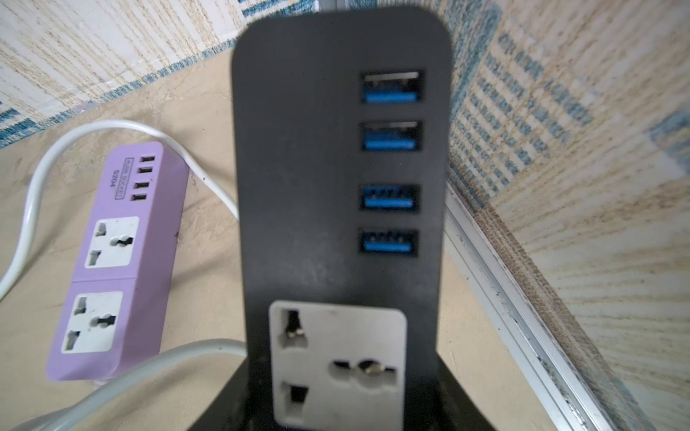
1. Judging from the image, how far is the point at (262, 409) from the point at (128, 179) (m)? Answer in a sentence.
distance from the point at (262, 409) to the point at (128, 179) is roughly 0.205 m
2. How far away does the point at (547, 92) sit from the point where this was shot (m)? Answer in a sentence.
The distance between the lens and the point at (547, 92) is 0.128 m.
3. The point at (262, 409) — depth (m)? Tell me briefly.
The depth of the point at (262, 409) is 0.067 m.
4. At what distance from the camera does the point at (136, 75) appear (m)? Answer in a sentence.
The z-distance from the camera to the point at (136, 75) is 0.274 m.
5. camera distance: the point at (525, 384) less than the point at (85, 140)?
yes
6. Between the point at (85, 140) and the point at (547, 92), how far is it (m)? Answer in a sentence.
In the real scene, the point at (547, 92) and the point at (85, 140) are separated by 0.389 m, point to point.
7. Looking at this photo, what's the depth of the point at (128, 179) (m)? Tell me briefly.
The depth of the point at (128, 179) is 0.190 m.
